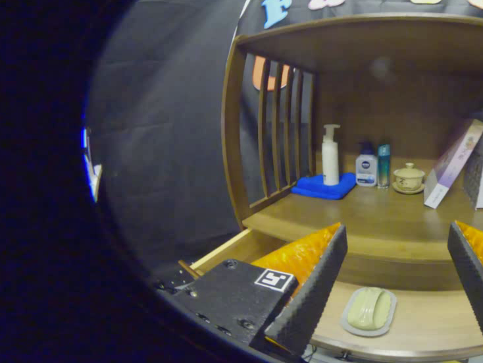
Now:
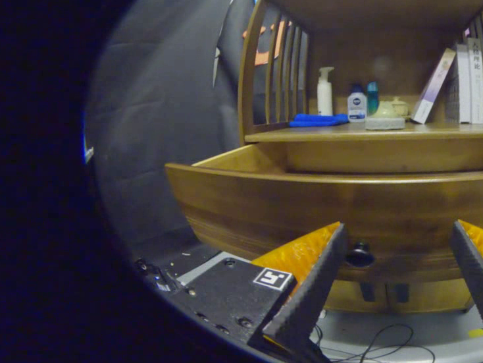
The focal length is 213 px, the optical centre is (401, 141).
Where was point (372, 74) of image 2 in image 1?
[385, 132]
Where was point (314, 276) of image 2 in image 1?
on the gripper
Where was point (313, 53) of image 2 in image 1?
[319, 99]
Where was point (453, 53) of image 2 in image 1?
[482, 126]
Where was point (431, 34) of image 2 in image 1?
[459, 82]
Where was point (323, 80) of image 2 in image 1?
[328, 139]
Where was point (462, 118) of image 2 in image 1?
[480, 204]
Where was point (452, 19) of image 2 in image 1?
out of view
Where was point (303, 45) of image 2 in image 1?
[306, 90]
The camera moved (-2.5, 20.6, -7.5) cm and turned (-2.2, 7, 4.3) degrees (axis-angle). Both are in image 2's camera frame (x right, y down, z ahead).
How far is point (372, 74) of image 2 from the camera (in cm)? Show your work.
Match in image 1: (385, 132)
Lens distortion: too large to triangulate
Depth ≈ 67.3 cm
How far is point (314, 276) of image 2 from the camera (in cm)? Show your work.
Match in image 1: it moves with the camera, so can't triangulate
Depth ≈ 7.3 cm
